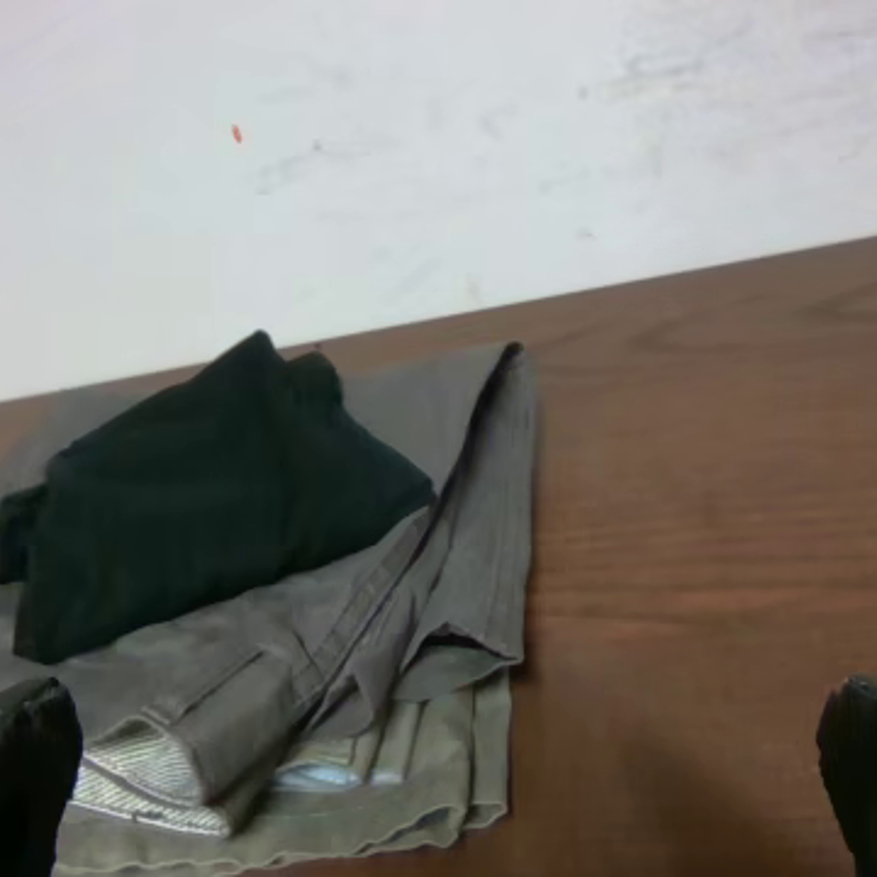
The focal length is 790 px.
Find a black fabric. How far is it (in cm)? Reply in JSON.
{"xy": [230, 486], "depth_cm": 33.6}
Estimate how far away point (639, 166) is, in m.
0.555
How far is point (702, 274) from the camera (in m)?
0.581
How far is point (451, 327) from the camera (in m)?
0.596
